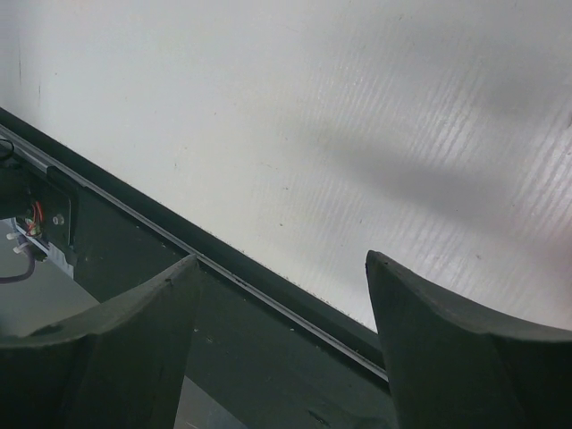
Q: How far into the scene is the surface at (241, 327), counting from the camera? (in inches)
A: 12.1in
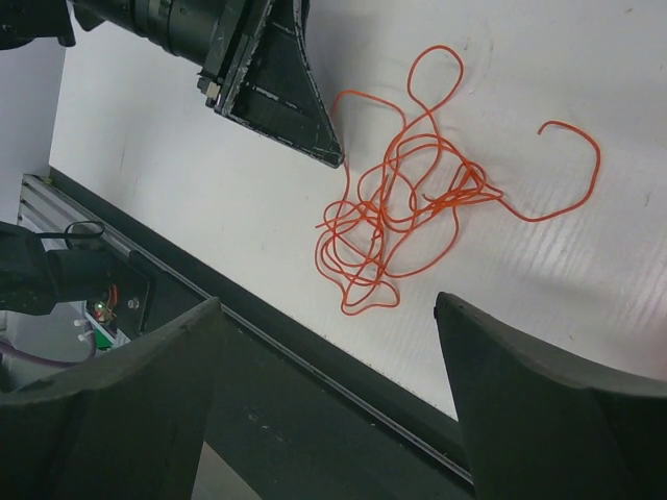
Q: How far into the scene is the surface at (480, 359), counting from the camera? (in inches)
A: 4.2in
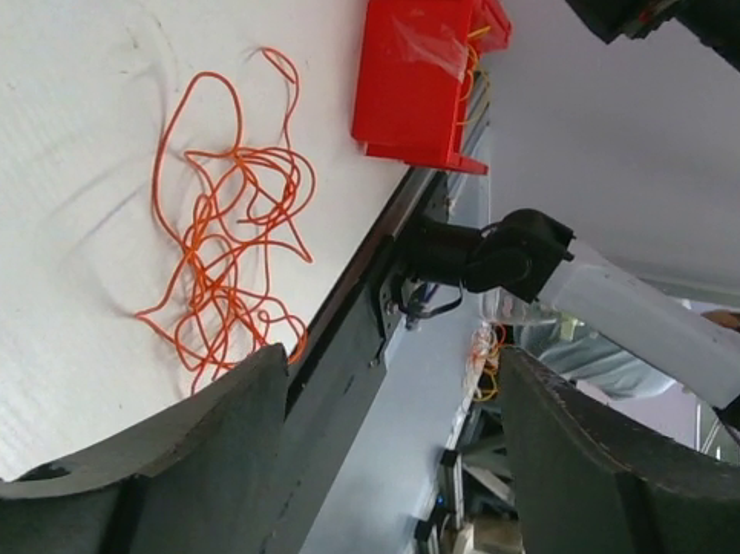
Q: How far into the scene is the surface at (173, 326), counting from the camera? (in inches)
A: 11.9in
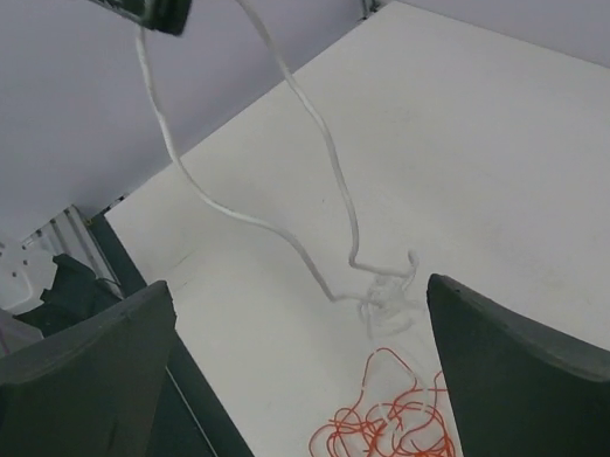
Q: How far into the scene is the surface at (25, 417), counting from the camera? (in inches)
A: 2.7in
